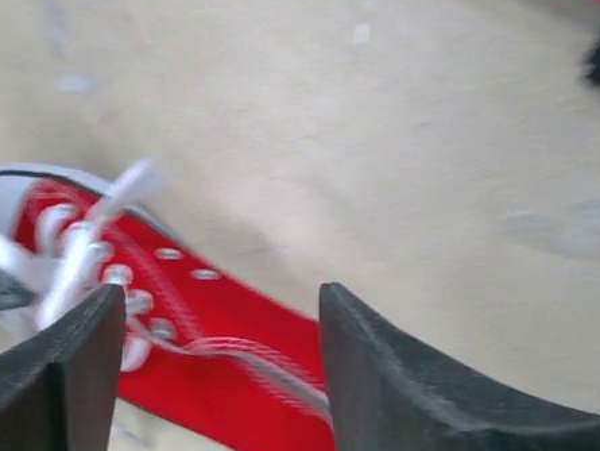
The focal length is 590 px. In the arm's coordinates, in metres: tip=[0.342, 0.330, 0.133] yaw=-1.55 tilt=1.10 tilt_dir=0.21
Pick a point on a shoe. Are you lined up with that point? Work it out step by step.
Shoe: at (221, 365)
Spot straight below the gripper: (320, 310)
Error right in the picture ≈ -0.035 m
Error up in the picture ≈ -0.023 m
Picture right, in the arm's axes = (cos(yaw), sin(yaw)) = (cos(-1.55), sin(-1.55)) = (0.021, -1.000)
Picture up, in the arm's axes = (-sin(yaw), cos(yaw)) = (1.000, 0.021)
Move = error right × picture right + error up × picture up = -0.035 × (0.021, -1.000) + (-0.023) × (1.000, 0.021) = (-0.024, 0.035) m
Goal = tip + move = (0.342, 0.330) + (-0.024, 0.035) = (0.318, 0.365) m
Distance to move = √((-0.024)² + 0.035²) = 0.042 m
Lined up (within 0.02 m)? 0.042 ≥ 0.02, so no
